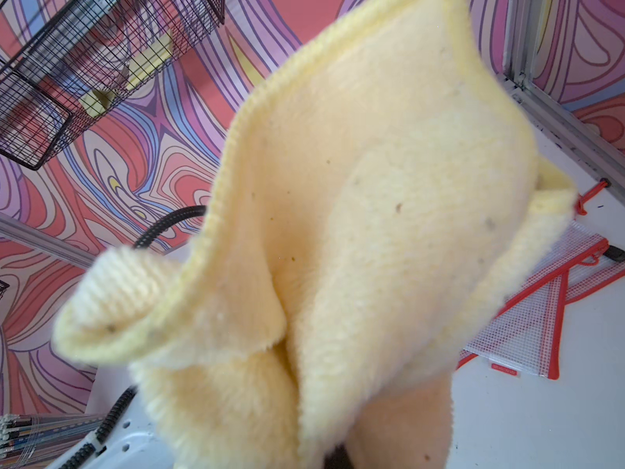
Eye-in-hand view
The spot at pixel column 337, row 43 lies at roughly 6.7 centimeters from the camera.
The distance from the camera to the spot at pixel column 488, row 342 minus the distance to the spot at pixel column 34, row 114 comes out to -11.1 centimeters.
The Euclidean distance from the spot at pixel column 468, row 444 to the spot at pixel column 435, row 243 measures 37.9 centimeters.
